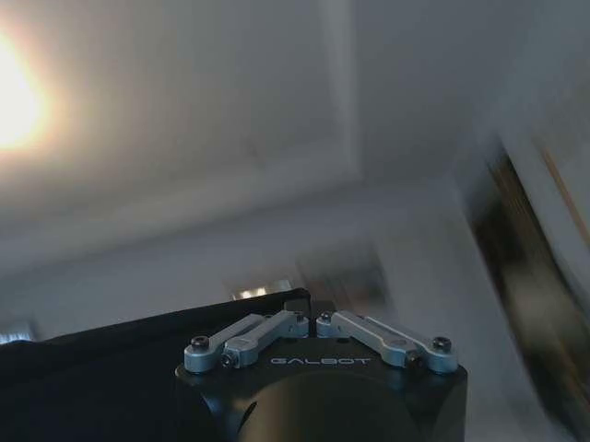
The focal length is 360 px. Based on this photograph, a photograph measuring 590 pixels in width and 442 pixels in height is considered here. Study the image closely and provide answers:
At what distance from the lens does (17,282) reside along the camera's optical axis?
9.848 feet

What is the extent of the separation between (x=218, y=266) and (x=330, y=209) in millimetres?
1028

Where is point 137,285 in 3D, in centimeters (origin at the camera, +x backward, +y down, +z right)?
(-302.0, 52.2, -128.2)

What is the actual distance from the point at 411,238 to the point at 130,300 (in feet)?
7.798

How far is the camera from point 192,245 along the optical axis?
299.0cm

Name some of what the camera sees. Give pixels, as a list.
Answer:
- black cloth (120, 354)

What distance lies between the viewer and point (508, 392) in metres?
2.676

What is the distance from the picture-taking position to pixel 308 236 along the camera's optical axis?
9.721ft

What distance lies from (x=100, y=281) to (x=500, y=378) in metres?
3.283

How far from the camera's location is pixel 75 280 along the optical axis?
303.6cm

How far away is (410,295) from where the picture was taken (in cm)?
283.9

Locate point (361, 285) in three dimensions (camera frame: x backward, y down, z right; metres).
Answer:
(-2.898, 0.499, 0.571)

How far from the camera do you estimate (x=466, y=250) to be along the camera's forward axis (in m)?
2.880

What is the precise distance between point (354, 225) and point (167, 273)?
1.606 m

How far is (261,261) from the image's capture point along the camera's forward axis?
297.1cm
